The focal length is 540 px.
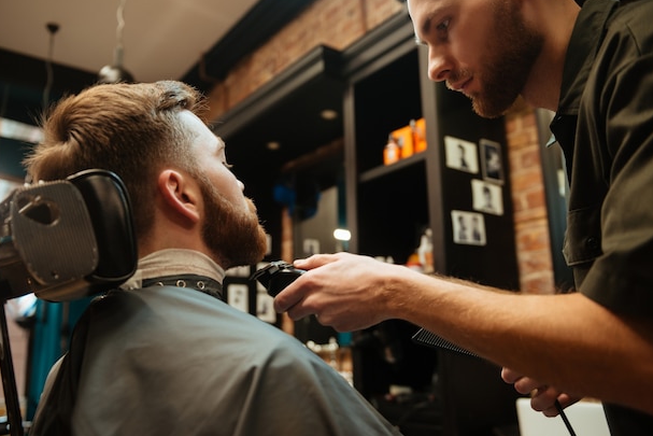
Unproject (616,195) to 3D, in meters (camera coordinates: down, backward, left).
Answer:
(-0.03, -0.83, -0.44)

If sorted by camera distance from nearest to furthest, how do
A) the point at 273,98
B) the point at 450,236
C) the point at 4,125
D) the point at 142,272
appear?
the point at 142,272 < the point at 450,236 < the point at 273,98 < the point at 4,125

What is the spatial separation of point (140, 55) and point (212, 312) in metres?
4.10

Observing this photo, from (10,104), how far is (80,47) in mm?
1139

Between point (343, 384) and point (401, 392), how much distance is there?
186cm

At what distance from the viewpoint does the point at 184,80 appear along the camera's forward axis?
500 cm

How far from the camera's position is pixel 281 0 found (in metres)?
3.93

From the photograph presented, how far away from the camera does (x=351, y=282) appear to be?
1036mm

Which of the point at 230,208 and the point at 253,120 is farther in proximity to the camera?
the point at 253,120

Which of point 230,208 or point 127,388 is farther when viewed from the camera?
point 230,208

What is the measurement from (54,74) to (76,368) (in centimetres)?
451

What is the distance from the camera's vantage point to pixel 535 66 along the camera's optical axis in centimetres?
128

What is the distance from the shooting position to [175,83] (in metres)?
1.39

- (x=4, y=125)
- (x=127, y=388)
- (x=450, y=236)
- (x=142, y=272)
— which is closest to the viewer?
(x=127, y=388)

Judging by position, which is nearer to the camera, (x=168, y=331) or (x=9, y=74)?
(x=168, y=331)

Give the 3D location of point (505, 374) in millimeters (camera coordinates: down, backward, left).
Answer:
(339, -1176, -388)

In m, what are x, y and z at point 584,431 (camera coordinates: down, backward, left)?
(0.58, -1.48, -0.71)

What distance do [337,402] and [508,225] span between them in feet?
6.17

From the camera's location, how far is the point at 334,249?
3744 mm

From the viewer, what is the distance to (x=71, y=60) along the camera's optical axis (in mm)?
4696

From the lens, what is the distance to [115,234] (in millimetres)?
816

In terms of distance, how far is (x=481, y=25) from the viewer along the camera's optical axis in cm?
130

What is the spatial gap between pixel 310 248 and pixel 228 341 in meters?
3.05
